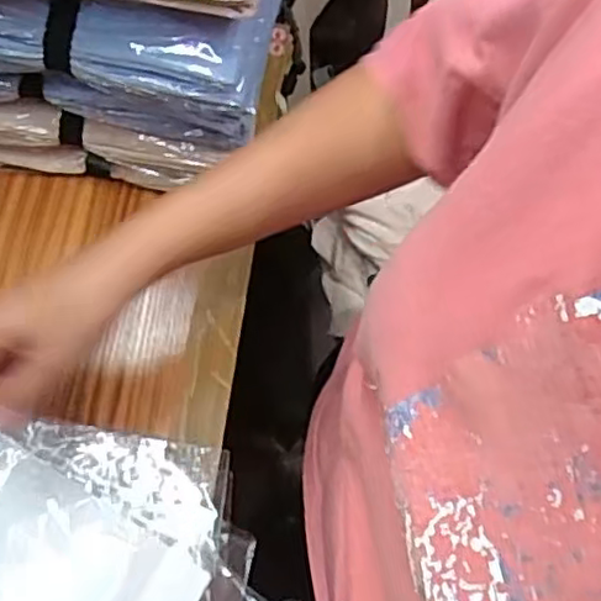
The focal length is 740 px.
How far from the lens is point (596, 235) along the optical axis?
0.231 meters

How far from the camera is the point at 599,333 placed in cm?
23.0

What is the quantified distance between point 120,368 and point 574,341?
360 mm

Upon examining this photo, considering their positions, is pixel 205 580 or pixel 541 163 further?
pixel 205 580

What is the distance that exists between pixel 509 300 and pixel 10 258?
416 mm

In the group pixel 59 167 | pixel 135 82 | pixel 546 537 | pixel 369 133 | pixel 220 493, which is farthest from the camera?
pixel 59 167

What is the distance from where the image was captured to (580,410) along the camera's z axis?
236 millimetres

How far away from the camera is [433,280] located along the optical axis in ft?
0.919

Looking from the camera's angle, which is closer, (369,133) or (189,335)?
(369,133)

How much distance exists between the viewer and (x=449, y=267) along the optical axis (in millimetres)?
275

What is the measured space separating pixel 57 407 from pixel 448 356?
315 mm

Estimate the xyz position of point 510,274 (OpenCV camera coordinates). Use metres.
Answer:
(0.068, -0.010, 0.253)

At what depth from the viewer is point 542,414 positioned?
0.803 ft

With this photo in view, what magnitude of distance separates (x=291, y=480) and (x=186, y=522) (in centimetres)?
93.2

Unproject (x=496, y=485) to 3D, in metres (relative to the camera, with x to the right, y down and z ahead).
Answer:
(0.061, 0.058, 0.256)

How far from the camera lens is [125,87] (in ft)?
1.513

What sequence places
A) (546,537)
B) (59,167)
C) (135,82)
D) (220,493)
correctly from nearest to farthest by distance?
(546,537)
(135,82)
(220,493)
(59,167)

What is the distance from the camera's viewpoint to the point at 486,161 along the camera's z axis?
265mm

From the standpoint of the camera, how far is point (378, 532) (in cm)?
41.3

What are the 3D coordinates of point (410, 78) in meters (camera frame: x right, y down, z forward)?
(0.059, -0.119, 0.394)

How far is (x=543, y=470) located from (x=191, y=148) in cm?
36.1

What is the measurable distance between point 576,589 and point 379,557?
0.635 ft

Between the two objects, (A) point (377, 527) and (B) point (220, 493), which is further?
(B) point (220, 493)
